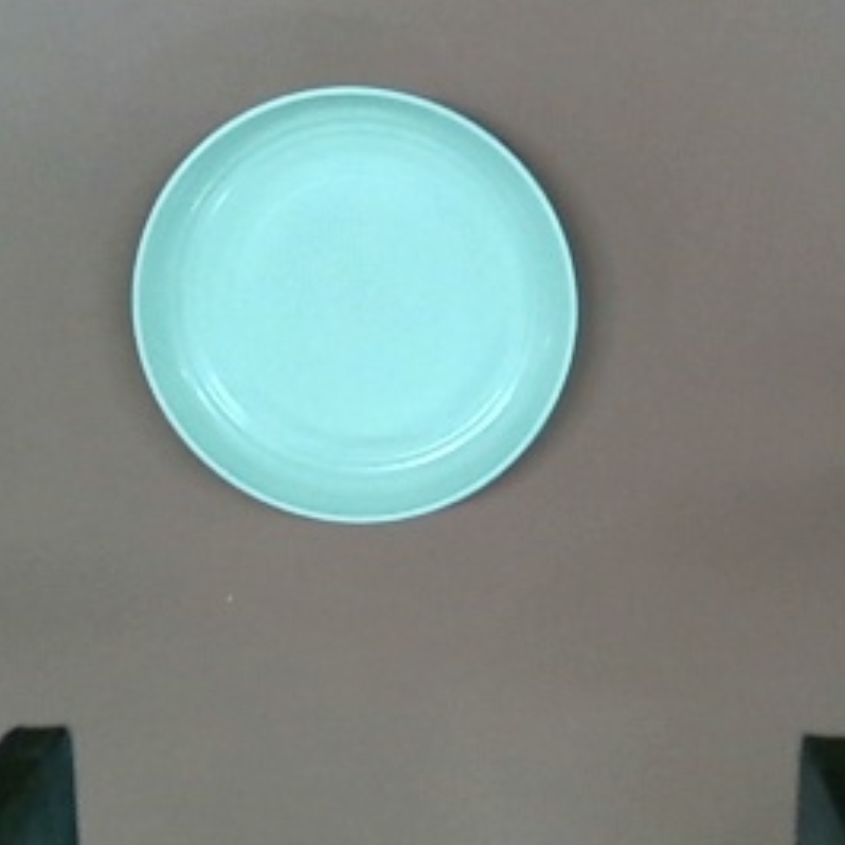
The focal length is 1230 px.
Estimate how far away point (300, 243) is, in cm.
56.1
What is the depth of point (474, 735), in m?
0.618
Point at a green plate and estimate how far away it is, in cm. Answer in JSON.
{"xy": [357, 303], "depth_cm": 56.7}
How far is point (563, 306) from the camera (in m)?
0.553
